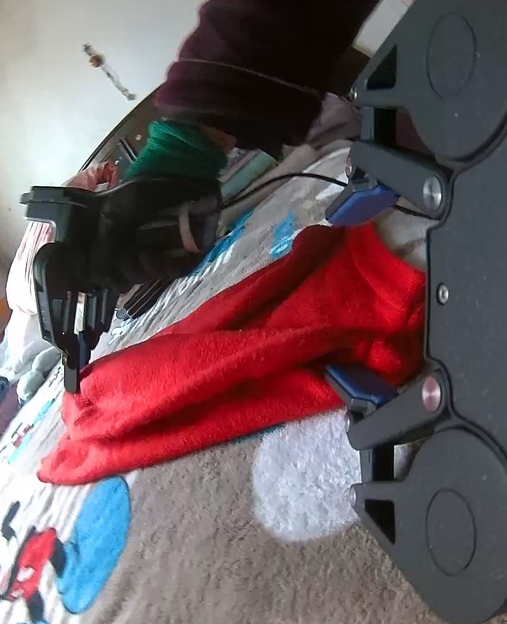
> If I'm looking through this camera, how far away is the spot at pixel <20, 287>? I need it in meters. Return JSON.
{"estimate_m": 1.002}
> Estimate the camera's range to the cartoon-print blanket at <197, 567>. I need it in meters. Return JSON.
{"estimate_m": 0.112}
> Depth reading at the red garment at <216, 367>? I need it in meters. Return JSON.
{"estimate_m": 0.176}
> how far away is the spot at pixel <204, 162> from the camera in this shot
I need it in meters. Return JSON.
{"estimate_m": 0.249}
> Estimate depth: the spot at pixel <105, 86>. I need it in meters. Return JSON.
{"estimate_m": 1.142}
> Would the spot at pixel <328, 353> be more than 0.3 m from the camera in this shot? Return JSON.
{"estimate": false}
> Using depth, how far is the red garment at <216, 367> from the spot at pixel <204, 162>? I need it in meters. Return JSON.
{"estimate_m": 0.165}
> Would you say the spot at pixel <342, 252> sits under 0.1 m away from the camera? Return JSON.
{"estimate": false}
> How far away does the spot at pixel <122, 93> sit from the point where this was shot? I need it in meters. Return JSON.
{"estimate_m": 1.159}
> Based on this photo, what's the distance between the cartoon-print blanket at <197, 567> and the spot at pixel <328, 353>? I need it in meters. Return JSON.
{"estimate_m": 0.118}
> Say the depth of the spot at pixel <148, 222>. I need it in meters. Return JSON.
{"estimate_m": 0.247}
